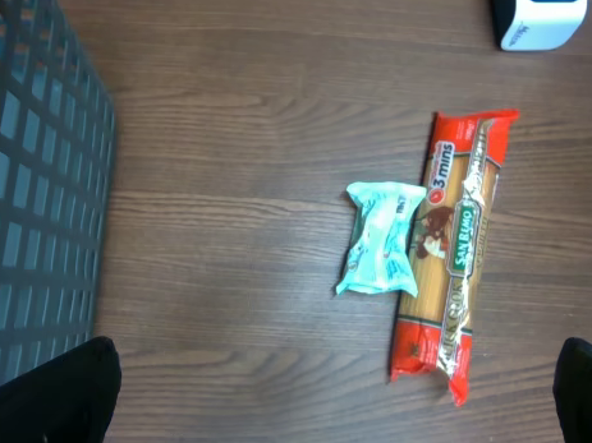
How much must you move, and which ways, to put your fingers on the grey basket at (17, 119)?
Answer:
Left 19.4 cm, up 1.3 cm and forward 18.2 cm.
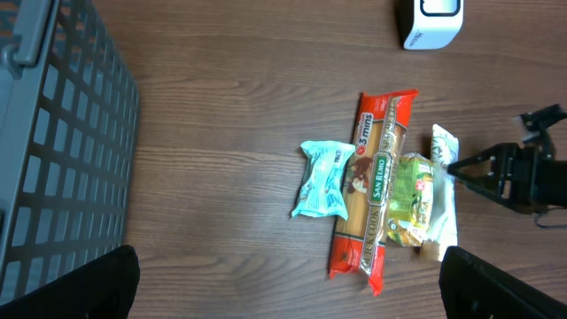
How much must you move, and which ways, to put your fingers on the grey basket at (69, 110)?
Answer:
Left 18.0 cm, up 0.5 cm and forward 16.1 cm.
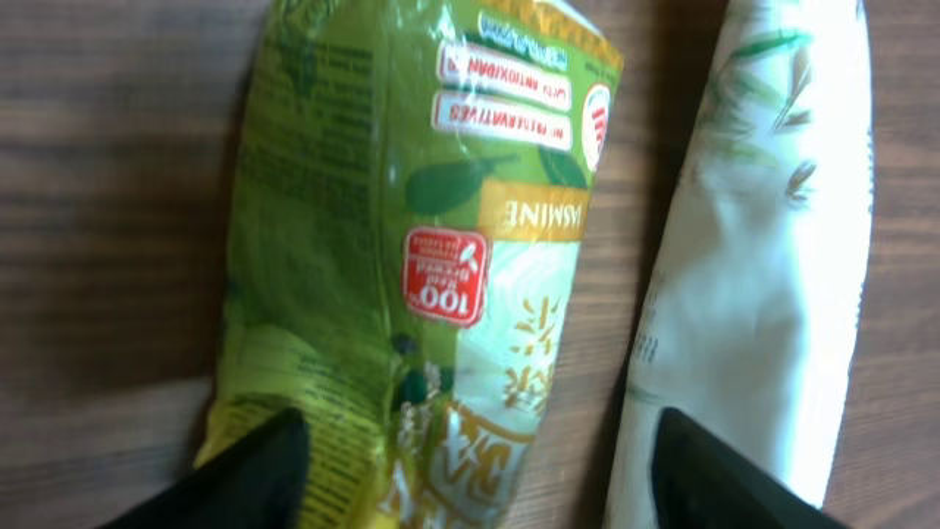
How much must you move, and which ways, to put your fingers on the white packet at (749, 324)?
Answer:
Right 6.7 cm, up 1.0 cm and forward 2.4 cm.
